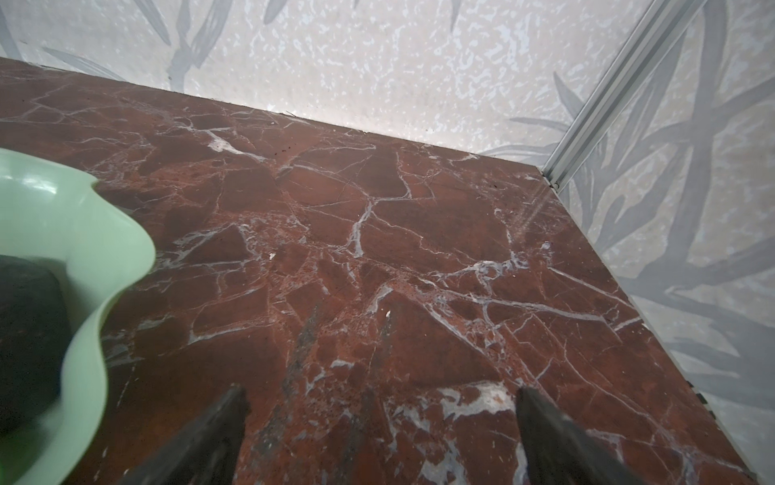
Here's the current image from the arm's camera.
(1) Compute the distance along the gripper's forward axis from the finger tips to the pale green fruit bowl at x=63, y=229.
Solution: 2.8 in
(2) How far left or right of the fingertips is the pale green fruit bowl at x=63, y=229?
Solution: 6.4 in to the left
(3) State the up/down offset of the pale green fruit bowl at x=63, y=229 from the gripper's pointing line in the gripper's frame.
Solution: 1.2 in up
